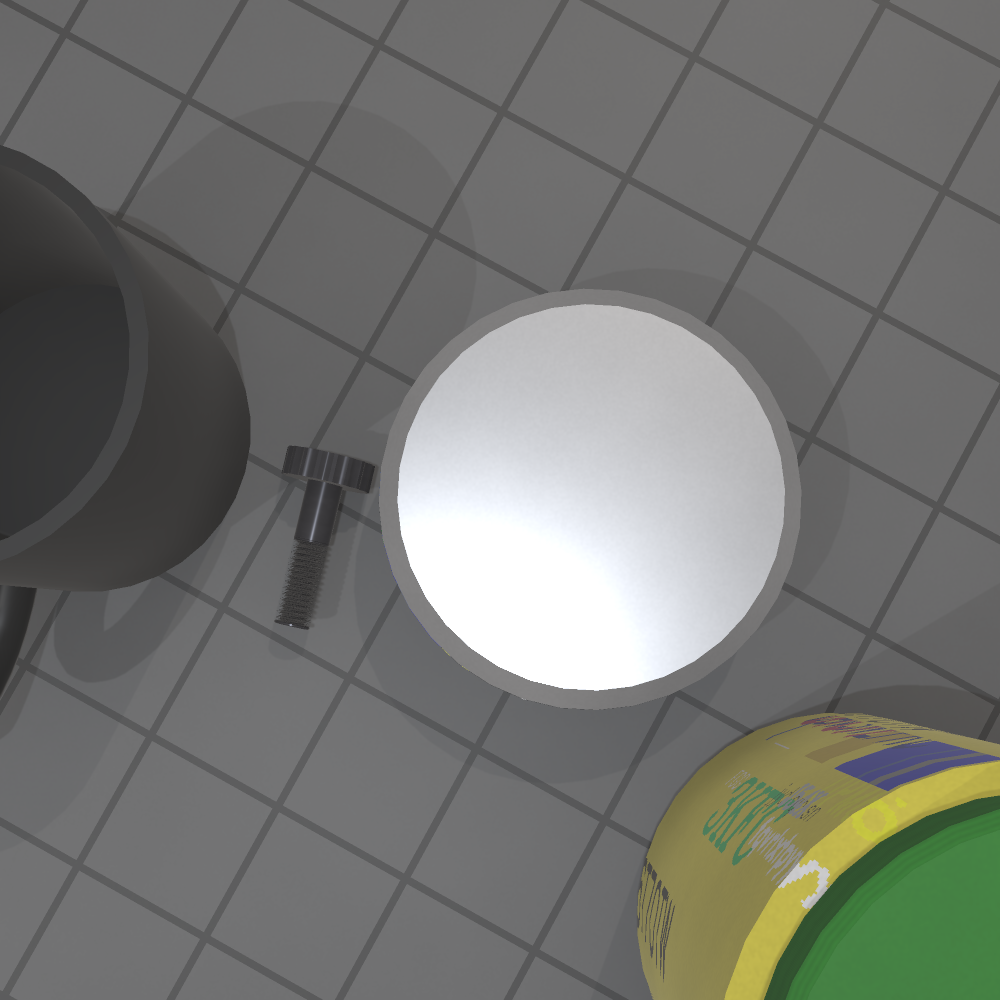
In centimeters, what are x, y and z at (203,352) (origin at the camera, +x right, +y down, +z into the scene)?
(-5.6, -2.8, 30.6)

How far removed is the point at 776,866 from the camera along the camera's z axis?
0.746ft

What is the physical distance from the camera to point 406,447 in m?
0.320

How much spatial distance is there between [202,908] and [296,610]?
69mm

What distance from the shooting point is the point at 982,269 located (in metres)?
0.358

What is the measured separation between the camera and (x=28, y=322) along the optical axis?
35.3 cm

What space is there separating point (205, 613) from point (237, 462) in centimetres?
3.5

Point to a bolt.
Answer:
(316, 520)

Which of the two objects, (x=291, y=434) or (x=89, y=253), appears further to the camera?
(x=291, y=434)

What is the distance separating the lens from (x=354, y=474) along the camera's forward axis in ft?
1.111

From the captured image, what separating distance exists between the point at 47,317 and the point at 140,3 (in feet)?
0.246

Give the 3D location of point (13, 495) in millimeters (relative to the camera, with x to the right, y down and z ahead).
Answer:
(-106, -1, 350)

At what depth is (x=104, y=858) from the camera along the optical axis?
1.142ft

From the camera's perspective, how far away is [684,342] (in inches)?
12.65

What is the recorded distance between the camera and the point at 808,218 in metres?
0.359

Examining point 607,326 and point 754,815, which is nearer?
point 754,815

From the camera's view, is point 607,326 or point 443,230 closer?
point 607,326

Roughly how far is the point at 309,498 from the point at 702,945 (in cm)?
13.8
